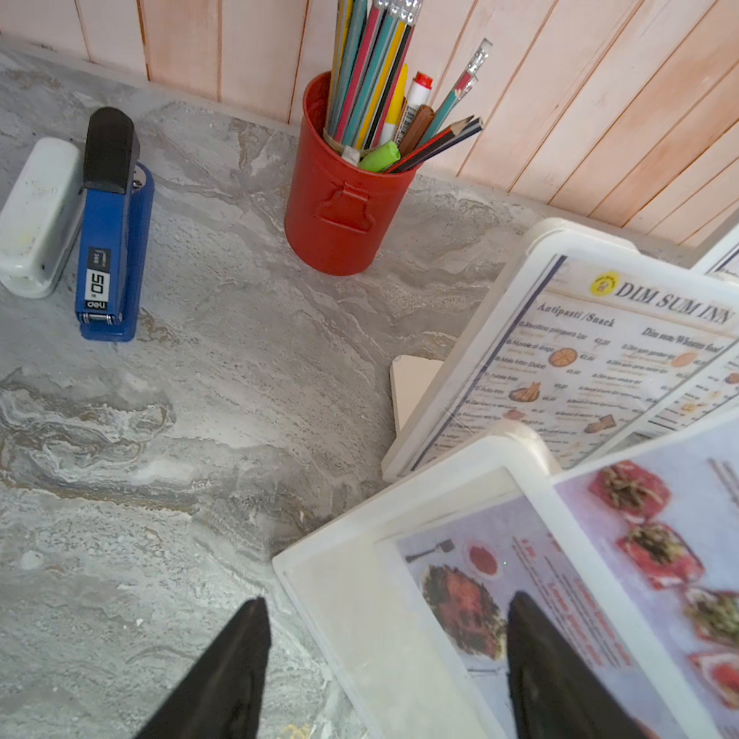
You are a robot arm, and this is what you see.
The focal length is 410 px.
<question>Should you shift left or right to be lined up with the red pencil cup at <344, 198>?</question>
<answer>left</answer>
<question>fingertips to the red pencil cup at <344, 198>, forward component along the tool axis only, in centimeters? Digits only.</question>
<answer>25.7</answer>
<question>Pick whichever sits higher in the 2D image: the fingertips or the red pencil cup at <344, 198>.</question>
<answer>the red pencil cup at <344, 198></answer>
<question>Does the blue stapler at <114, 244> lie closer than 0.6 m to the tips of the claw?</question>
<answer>yes</answer>
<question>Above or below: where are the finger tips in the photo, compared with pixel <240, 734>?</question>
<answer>above</answer>
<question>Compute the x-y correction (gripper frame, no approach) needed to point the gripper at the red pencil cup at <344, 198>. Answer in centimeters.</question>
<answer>left: 3.0, up: 6.1</answer>
